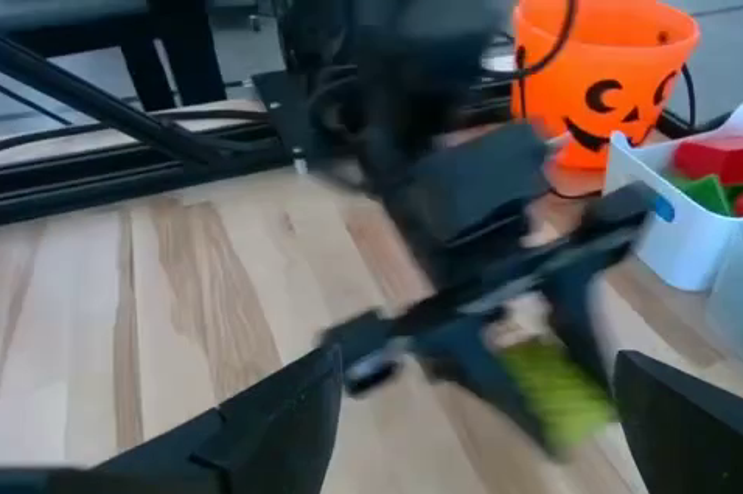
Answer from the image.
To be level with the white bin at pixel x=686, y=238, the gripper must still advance 0.271 metres.
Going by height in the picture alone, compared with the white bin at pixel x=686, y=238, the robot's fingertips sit lower.
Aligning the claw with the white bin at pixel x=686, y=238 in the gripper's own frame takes 0.179 metres right and 0.048 metres down.
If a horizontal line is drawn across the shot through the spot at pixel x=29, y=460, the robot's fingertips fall above it.
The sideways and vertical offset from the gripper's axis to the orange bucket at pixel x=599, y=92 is 0.139 metres right and 0.055 metres up.
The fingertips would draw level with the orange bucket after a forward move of 0.393 metres.
